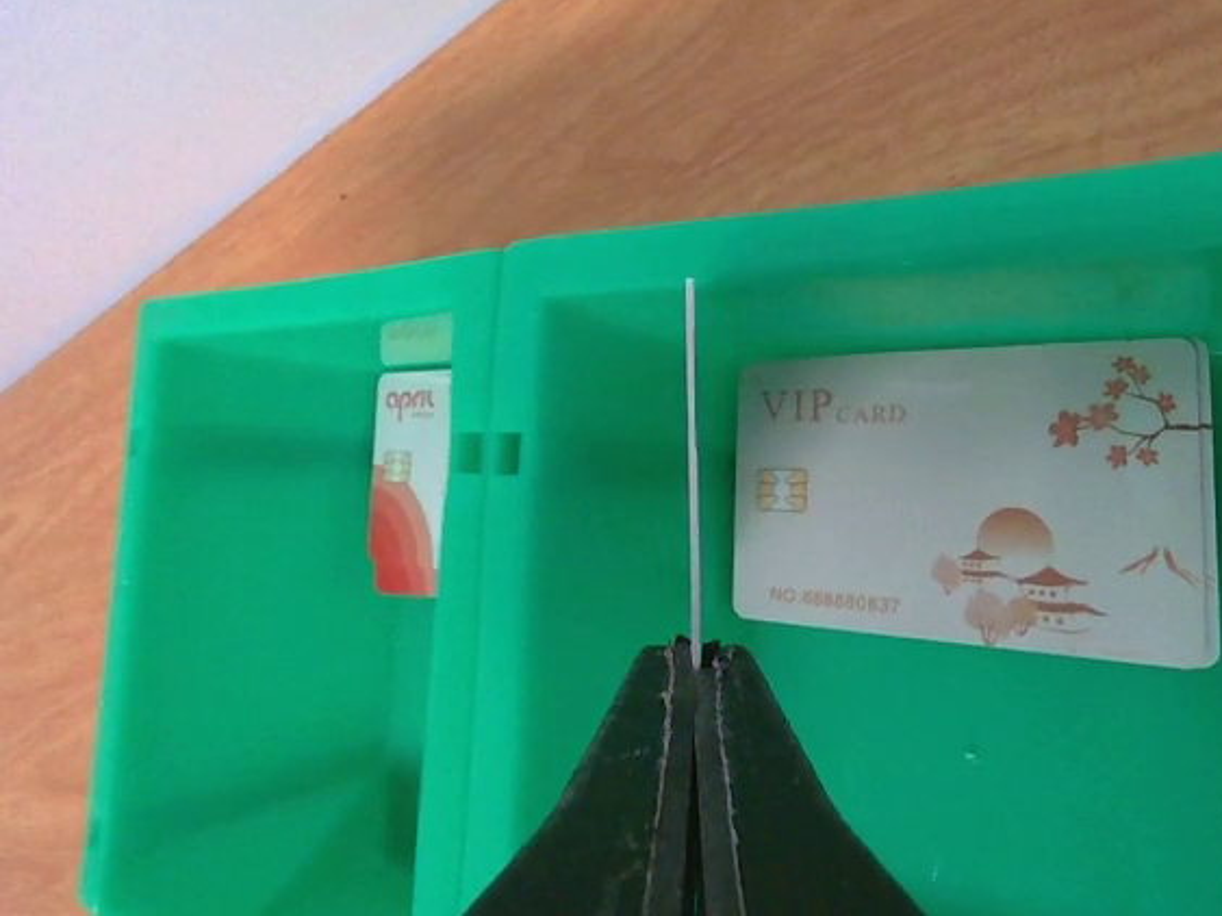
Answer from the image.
<question>Longest visible extent of the white credit card seen at column 1001, row 498? No need to be exact.</question>
<answer>roughly 9 cm</answer>
<question>Give me the range from the camera to the white credit card seen at column 1001, row 498. No need to be exact.</question>
<answer>roughly 16 cm</answer>
<question>How much is the width of the white credit card seen at column 1001, row 498? No need to be exact.</question>
<answer>roughly 5 cm</answer>
